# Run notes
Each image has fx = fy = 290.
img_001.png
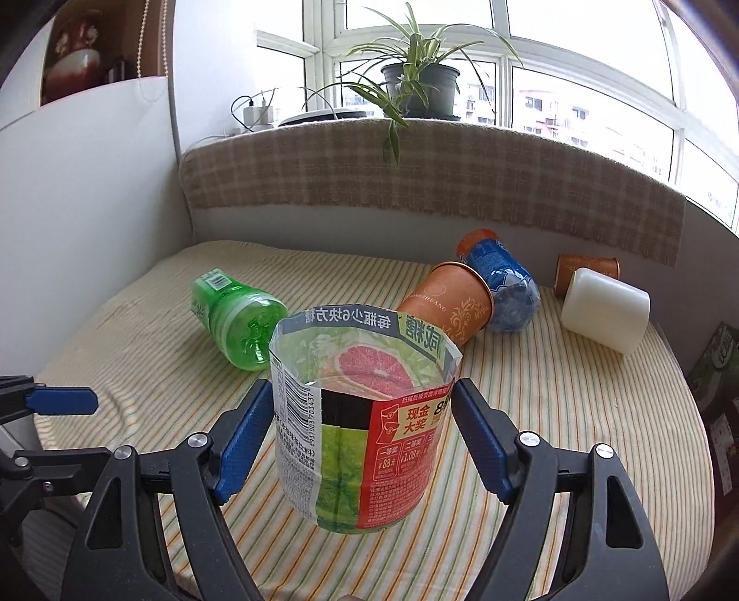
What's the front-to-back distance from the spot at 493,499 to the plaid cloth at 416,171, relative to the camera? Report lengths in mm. Roughly 213 mm
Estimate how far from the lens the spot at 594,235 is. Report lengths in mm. Roughly 298 mm
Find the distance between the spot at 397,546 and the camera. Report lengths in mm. Roughly 118 mm
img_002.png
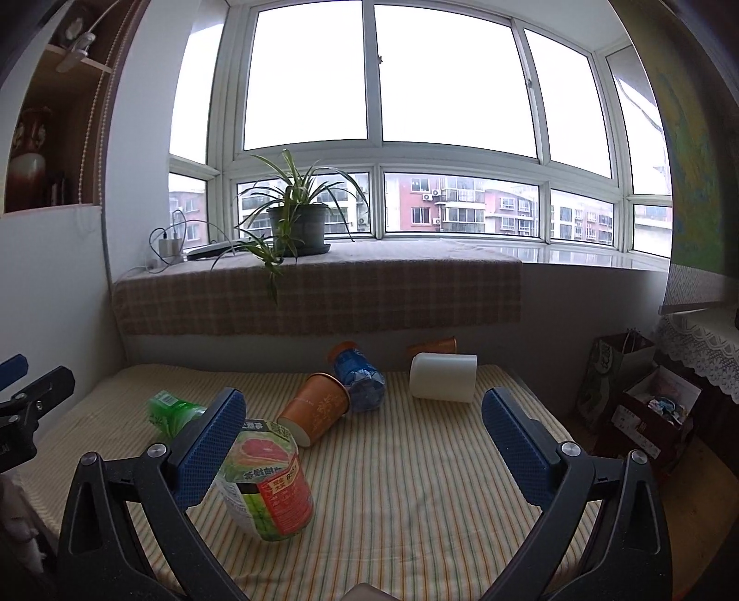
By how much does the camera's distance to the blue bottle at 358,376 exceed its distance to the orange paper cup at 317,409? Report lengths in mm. Roughly 58 mm
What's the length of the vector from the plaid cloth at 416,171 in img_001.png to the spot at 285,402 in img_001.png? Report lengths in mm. Roughly 349 mm
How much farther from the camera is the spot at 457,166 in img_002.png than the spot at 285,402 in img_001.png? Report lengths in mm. 1043 mm
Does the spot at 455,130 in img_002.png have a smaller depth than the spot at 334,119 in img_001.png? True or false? False
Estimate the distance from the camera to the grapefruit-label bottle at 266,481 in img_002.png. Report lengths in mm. Roughly 167 mm
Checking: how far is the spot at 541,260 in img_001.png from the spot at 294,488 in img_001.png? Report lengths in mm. Roughly 407 mm
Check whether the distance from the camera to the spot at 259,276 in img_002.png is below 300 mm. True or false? False
